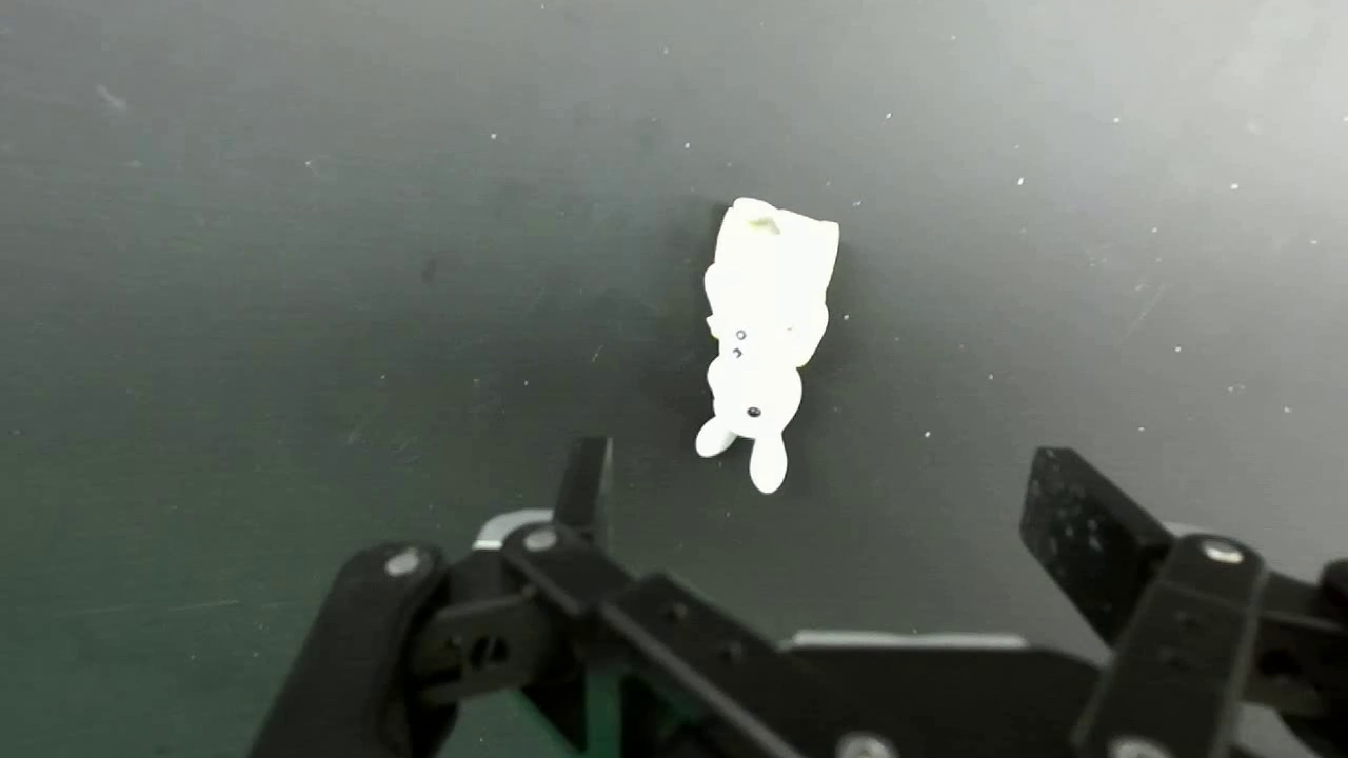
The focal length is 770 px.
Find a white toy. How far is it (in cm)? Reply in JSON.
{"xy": [769, 283], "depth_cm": 25.8}
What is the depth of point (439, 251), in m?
0.28
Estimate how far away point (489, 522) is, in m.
0.31
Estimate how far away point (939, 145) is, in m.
0.26
